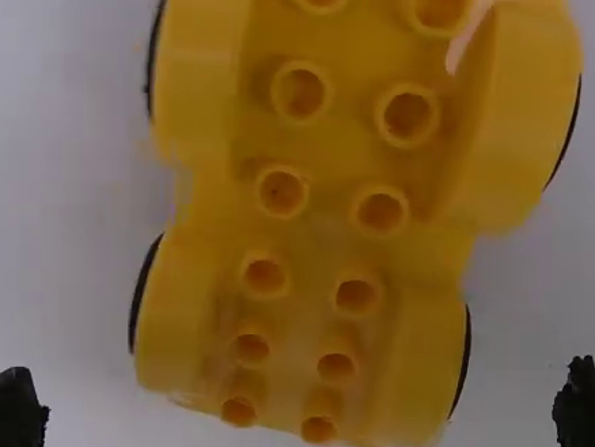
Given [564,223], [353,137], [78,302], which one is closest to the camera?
[353,137]

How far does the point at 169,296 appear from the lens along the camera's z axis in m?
0.090

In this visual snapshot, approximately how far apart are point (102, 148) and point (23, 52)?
0.024 meters

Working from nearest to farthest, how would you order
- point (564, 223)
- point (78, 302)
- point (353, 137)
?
point (353, 137)
point (564, 223)
point (78, 302)

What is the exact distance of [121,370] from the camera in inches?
5.36

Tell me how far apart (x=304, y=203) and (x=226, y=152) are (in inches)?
0.59

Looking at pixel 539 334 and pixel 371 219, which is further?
pixel 539 334

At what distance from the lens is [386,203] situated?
0.085m

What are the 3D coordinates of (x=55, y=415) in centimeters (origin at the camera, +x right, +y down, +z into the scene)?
(-6.7, 5.3, 14.6)

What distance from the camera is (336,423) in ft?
0.336

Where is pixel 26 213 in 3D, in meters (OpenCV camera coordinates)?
(-0.061, -0.002, 0.119)

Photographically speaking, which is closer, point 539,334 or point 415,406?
point 415,406

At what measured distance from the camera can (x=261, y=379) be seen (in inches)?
4.01

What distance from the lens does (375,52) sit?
75mm

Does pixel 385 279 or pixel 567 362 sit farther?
pixel 567 362

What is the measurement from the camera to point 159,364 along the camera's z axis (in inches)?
3.68

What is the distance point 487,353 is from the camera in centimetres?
12.2

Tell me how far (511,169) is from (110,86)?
0.076 metres

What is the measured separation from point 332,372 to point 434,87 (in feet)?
0.178

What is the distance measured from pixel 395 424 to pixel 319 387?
0.015 metres

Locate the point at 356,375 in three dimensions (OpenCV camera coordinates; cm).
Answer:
(1.1, 2.8, 9.8)

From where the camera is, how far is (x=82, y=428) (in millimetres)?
147
